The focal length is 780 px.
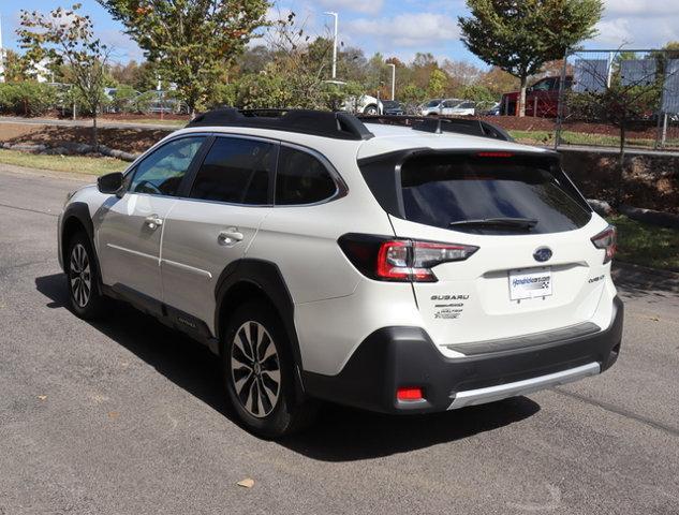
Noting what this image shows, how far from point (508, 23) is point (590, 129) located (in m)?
25.0

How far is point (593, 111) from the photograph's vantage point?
1372 cm

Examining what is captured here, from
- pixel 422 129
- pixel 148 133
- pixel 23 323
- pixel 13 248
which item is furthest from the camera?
pixel 148 133

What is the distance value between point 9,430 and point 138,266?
153 centimetres

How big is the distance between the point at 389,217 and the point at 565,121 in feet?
39.1

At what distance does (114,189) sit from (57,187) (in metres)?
12.3

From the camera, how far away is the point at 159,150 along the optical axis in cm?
577

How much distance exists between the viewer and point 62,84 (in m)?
30.7

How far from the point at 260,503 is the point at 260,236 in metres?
1.44

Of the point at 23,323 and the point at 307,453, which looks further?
the point at 23,323

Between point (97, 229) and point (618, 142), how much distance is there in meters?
11.6

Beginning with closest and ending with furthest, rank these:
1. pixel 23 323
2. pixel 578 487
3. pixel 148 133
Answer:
pixel 578 487 → pixel 23 323 → pixel 148 133

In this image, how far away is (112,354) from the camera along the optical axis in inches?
228

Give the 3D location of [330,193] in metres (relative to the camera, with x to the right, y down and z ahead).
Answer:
(-0.05, -0.34, 4.09)

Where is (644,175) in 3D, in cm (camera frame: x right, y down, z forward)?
(539, -145, 1372)

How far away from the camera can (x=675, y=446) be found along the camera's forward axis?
4.41 metres

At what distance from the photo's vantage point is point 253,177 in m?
4.67

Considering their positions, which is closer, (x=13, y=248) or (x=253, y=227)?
(x=253, y=227)

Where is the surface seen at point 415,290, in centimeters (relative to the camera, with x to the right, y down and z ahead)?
(36, 16, 369)

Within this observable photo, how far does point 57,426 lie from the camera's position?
176 inches

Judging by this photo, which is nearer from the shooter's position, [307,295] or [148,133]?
[307,295]

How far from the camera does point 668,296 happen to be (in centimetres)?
847

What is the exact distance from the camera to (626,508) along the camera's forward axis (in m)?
3.69
